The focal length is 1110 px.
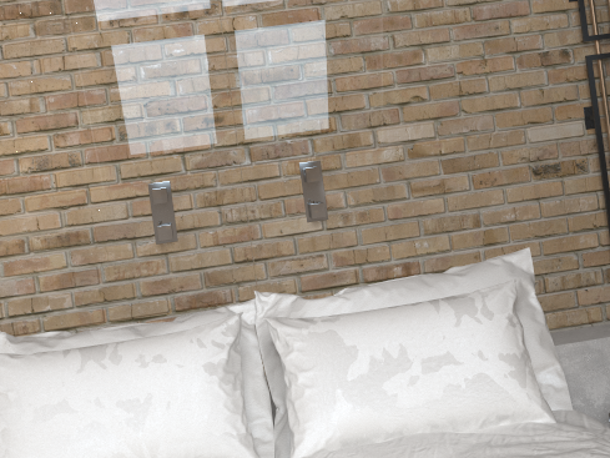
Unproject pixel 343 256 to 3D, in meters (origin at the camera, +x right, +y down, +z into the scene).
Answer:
(0.12, 0.09, 3.56)

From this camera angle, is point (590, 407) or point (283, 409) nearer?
point (283, 409)

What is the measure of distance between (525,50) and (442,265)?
29.7 inches

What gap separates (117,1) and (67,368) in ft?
3.87

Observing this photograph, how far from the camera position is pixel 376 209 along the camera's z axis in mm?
3562

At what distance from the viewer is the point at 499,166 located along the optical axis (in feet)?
11.8

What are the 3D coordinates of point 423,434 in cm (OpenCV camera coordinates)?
(31, 53, 291)

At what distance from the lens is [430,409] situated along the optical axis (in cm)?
295

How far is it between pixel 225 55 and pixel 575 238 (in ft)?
4.24

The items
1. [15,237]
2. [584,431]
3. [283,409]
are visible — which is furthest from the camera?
[15,237]

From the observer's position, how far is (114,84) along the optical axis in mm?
3457

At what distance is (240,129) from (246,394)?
0.85m

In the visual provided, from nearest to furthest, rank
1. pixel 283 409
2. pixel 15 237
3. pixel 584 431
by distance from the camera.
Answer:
pixel 584 431 → pixel 283 409 → pixel 15 237

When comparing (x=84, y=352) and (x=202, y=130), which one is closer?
(x=84, y=352)

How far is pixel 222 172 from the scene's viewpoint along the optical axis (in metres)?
3.51

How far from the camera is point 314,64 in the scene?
11.5 feet

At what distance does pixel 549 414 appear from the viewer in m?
2.99

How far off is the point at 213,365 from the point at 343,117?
97cm

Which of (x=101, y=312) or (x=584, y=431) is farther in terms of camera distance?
(x=101, y=312)

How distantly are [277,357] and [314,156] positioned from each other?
2.25 ft

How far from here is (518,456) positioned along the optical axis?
8.71 ft

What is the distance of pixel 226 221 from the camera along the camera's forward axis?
352 centimetres

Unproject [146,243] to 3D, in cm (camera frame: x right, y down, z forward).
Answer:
(-50, 5, 349)
